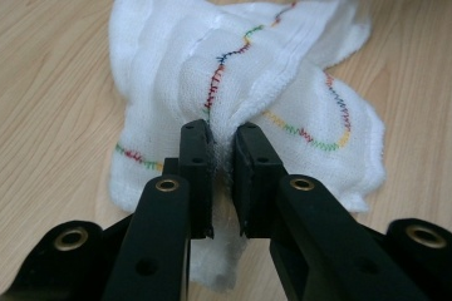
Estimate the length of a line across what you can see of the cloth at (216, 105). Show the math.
Real span ≈ 13.2 cm
Edges: (127, 105), (369, 105)
Span in pixels = 369 - 127 = 242 px
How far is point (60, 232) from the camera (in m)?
0.06
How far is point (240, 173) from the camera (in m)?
0.09
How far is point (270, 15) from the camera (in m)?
0.17
